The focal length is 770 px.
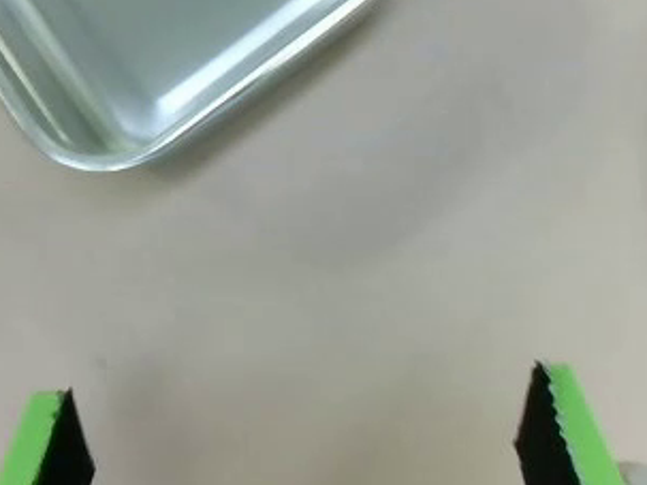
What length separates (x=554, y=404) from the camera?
0.426 ft

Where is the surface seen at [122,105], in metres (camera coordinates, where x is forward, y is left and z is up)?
(0.250, 0.067, 0.046)

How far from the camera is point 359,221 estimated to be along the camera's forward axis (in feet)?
0.821

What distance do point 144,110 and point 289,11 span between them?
0.193ft

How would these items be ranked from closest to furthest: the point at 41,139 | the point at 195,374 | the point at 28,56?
the point at 41,139
the point at 28,56
the point at 195,374

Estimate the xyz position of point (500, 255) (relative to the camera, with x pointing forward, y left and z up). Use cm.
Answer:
(24.8, -5.8, -0.5)

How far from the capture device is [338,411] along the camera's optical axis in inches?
9.86

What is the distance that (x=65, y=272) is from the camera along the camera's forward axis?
0.833 feet

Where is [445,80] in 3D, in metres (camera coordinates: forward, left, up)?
(0.249, -0.041, 0.053)

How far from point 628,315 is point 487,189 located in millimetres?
64

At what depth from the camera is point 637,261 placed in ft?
0.807

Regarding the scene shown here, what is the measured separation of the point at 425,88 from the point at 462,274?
0.061 m

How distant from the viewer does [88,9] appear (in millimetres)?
251

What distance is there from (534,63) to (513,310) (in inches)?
3.22

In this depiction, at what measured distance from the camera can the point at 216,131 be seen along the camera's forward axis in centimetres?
25.1

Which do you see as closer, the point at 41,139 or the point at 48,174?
the point at 41,139

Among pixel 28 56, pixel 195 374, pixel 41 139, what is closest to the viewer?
pixel 41 139

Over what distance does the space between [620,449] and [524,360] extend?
1.90 inches

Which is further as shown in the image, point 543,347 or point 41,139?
point 543,347

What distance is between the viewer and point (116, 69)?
0.251 metres

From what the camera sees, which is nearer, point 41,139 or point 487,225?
point 41,139

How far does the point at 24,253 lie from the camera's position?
10.02 inches

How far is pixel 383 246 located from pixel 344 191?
0.86 inches
